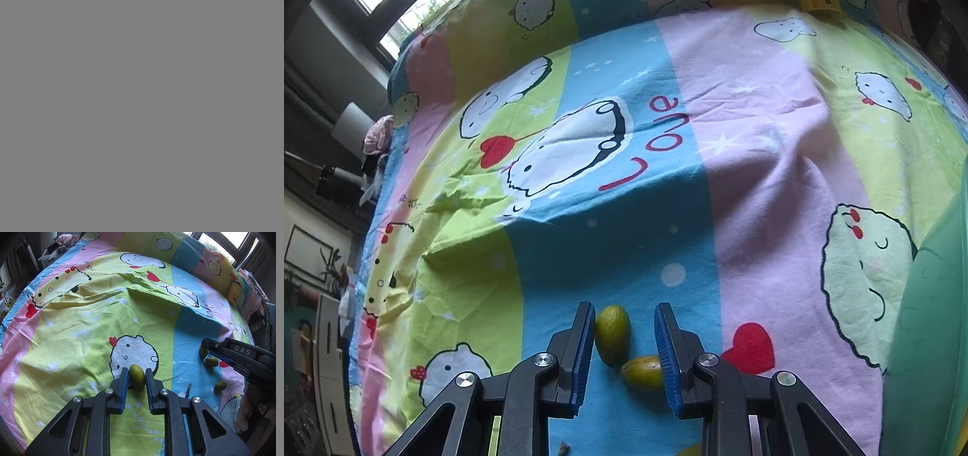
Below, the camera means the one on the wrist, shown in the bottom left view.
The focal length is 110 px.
Prompt: Please determine how far apart the cartoon-print bedsheet @ (103, 321) and the small green oval fruit @ (137, 379) are.
Options: 35 millimeters | 7 millimeters | 77 millimeters | 16 millimeters
Response: 77 millimeters

Prompt: Please determine how far apart the surface at (133, 417) and the surface at (161, 260) are.
Options: 260 millimeters | 2166 millimeters | 1068 millimeters | 527 millimeters
Response: 527 millimeters

Prompt: Please determine how far apart the surface at (91, 369) and the surface at (165, 328) are.
Options: 129 millimeters | 241 millimeters
Response: 129 millimeters

Prompt: Please determine how far apart the surface at (99, 360) and the surface at (201, 329) are.
Options: 832 millimeters | 400 millimeters | 192 millimeters | 92 millimeters
Response: 192 millimeters

